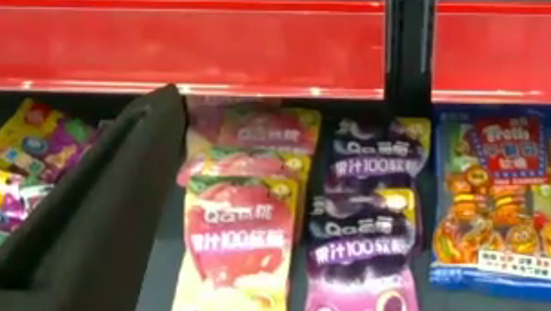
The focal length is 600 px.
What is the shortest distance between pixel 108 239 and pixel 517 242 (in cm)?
52.3

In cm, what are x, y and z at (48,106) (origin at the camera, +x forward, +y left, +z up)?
(74.4, 26.1, 5.7)

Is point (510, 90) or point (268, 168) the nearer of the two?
point (510, 90)

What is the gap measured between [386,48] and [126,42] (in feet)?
0.339

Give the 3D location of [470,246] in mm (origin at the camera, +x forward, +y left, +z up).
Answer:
(552, -184, -88)

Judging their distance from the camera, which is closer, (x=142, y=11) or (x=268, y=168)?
(x=142, y=11)

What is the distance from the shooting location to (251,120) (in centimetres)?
68.9

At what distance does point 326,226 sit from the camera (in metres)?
0.609

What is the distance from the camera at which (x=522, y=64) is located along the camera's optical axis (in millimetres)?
219

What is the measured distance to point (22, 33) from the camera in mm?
256

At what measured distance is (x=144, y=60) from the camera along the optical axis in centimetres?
25.0

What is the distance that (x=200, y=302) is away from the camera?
584 millimetres

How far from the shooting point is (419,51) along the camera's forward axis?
23.2 centimetres

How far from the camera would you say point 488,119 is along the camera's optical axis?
62.4 cm

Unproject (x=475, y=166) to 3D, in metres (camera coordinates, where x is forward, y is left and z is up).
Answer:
(0.595, -0.205, -0.012)

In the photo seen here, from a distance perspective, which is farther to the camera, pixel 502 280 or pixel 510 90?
pixel 502 280

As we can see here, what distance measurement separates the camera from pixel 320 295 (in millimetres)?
567

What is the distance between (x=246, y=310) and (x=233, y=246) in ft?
0.199

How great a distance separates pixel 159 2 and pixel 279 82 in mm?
55

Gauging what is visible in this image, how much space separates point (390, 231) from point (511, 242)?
0.390 feet

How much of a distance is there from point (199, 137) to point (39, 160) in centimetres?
17.4
